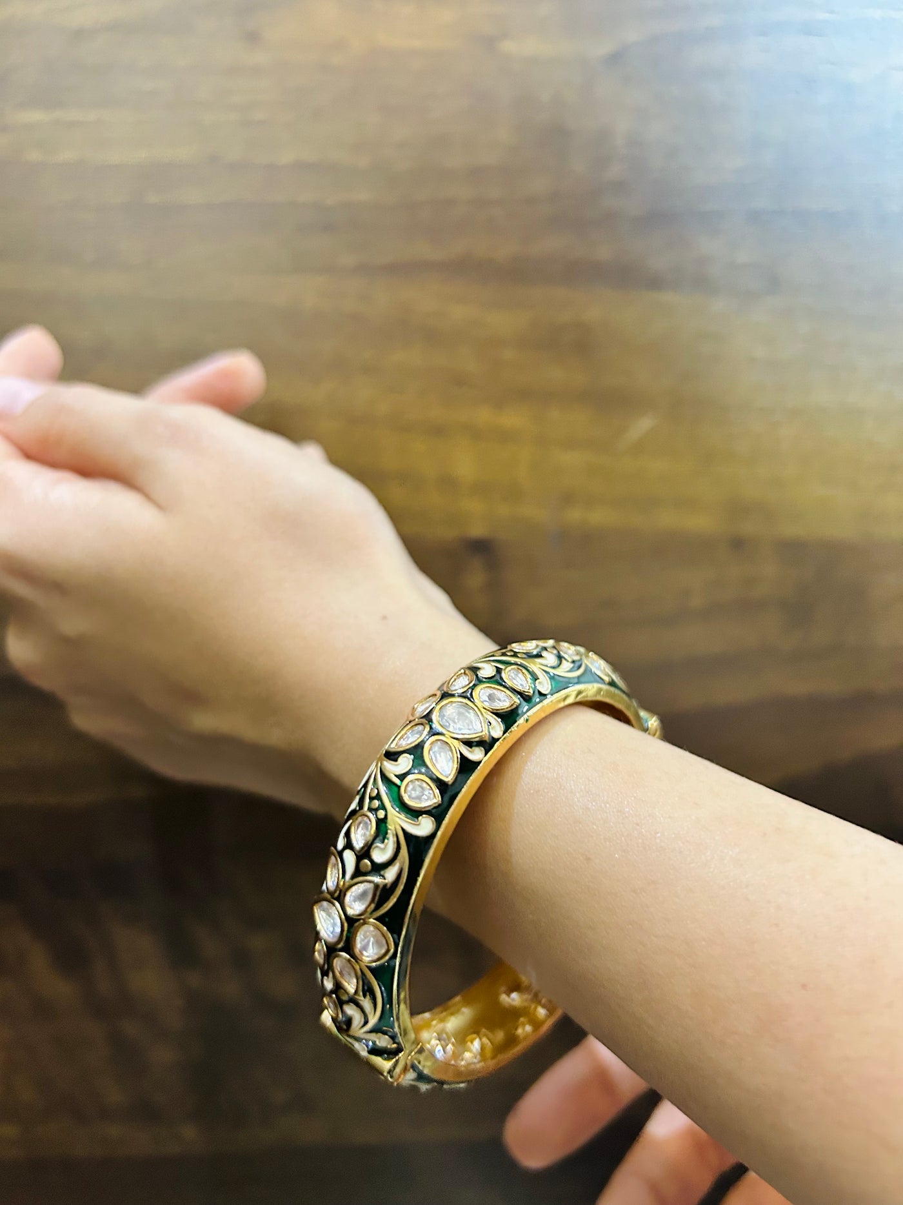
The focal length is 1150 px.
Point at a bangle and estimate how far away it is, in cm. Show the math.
Location: (415, 850)
Edges: (375, 1067), (515, 643)
Span in pixels = √((515 − 375)² + (1067 − 643)²) = 447 px
True span ≈ 6.5 cm
Distance = focal length × true span ÷ span in pixels = 1150 × 6.5 ÷ 447 = 16.7 cm
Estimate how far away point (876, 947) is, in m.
0.141
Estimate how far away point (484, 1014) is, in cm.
18.9
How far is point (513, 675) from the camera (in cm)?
17.3
